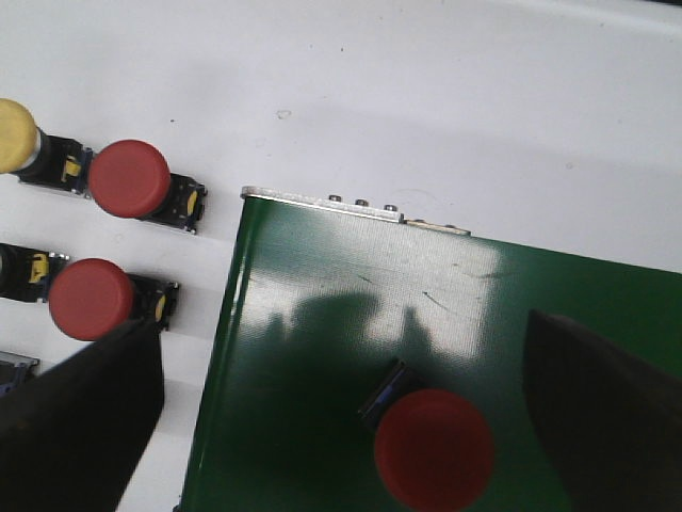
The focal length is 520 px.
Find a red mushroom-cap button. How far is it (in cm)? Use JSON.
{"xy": [91, 298], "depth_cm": 24.0}
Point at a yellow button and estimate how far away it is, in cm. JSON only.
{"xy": [17, 125], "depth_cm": 25.1}
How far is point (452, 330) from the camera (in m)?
0.242
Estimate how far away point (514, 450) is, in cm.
23.4
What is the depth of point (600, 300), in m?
0.242
